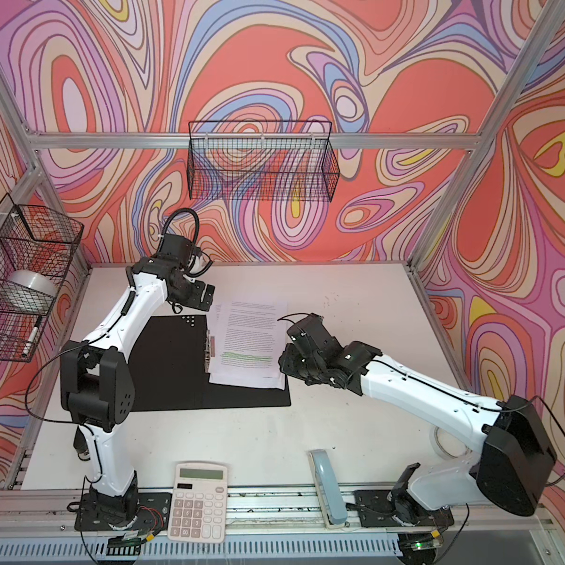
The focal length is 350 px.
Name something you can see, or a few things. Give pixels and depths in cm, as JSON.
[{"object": "white desk calculator", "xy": [200, 489], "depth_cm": 75.5}]
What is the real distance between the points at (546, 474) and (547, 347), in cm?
41.8
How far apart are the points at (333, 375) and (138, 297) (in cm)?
35.7
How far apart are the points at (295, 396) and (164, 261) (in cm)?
51.6
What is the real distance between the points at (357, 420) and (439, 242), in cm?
67.3
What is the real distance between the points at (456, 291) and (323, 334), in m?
0.656
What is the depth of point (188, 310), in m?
1.104
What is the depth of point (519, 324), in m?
0.814
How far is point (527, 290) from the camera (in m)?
0.793
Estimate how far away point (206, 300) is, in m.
0.838
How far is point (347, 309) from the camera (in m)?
1.120
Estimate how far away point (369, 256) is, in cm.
127.8
